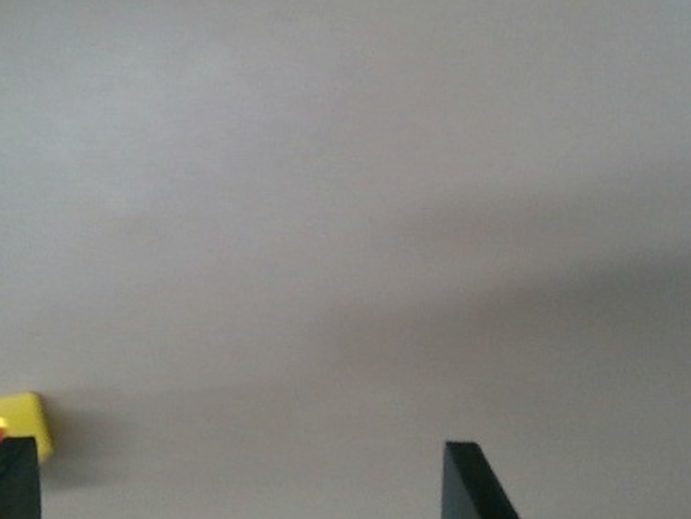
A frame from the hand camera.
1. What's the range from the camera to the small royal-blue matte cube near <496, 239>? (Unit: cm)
I don't see the small royal-blue matte cube anywhere in the frame.
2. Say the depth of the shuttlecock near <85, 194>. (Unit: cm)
I don't see a shuttlecock.
3. The point at <301, 22> is how far from the point at <530, 214>? (Unit: cm)
20.7 centimeters.
4. Do you see a yellow cube anywhere?
Yes.
